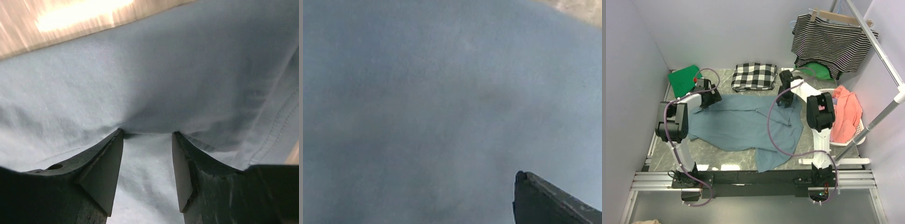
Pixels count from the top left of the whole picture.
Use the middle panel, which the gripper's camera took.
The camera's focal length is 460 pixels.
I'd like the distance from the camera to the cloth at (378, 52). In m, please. 0.153 m
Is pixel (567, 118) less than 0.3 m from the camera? yes
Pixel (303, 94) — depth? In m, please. 0.147 m
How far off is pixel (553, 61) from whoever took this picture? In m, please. 0.179 m
